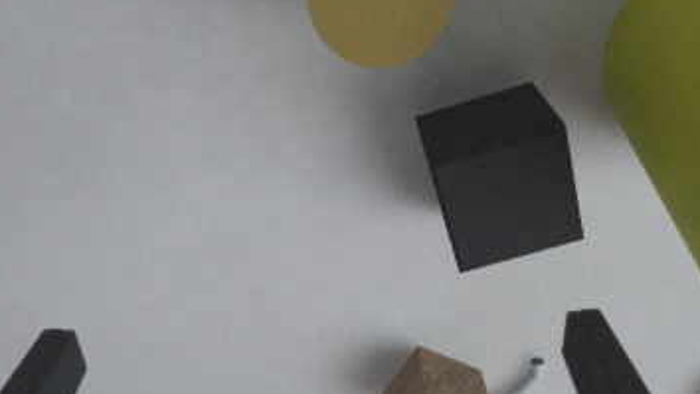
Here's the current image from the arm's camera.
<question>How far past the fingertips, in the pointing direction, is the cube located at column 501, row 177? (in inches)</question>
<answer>2.2 inches</answer>
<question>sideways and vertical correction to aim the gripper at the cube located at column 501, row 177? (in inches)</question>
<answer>right: 1.6 inches; up: 0.1 inches</answer>
